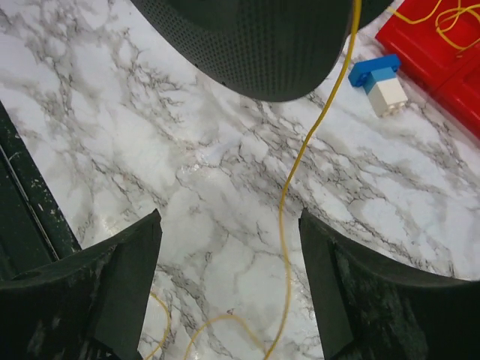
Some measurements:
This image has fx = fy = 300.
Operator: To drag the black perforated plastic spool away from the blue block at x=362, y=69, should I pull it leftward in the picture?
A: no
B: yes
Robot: B
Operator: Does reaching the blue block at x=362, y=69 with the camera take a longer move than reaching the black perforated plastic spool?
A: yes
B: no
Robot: A
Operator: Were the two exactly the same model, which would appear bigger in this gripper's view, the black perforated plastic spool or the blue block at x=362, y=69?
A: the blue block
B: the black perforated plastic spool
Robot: B
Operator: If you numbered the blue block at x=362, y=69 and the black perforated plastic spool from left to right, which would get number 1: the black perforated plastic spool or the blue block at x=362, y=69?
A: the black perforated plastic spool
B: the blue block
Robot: A
